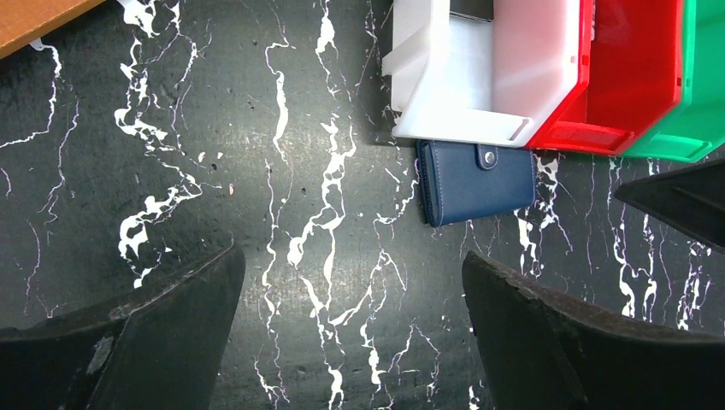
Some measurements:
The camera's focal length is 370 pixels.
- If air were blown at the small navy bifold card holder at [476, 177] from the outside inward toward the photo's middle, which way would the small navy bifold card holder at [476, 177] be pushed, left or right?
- left
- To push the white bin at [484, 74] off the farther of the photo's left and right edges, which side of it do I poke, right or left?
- right
